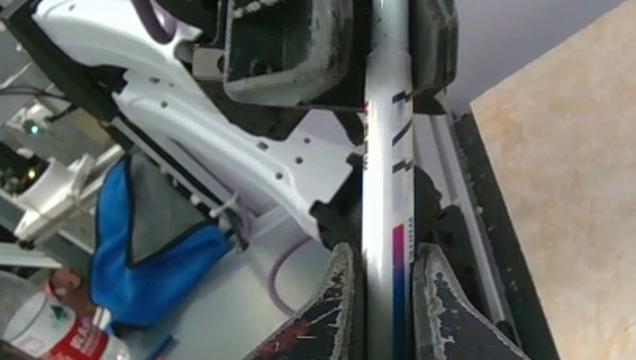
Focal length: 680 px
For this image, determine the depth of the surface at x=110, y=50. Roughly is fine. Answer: 0.50 meters
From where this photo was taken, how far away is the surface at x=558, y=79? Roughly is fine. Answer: 0.67 meters
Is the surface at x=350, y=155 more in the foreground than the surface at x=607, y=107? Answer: yes
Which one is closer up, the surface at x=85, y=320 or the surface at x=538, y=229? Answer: the surface at x=538, y=229
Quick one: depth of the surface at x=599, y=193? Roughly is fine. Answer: 0.53 meters
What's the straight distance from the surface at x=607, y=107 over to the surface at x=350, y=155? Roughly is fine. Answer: 0.26 meters
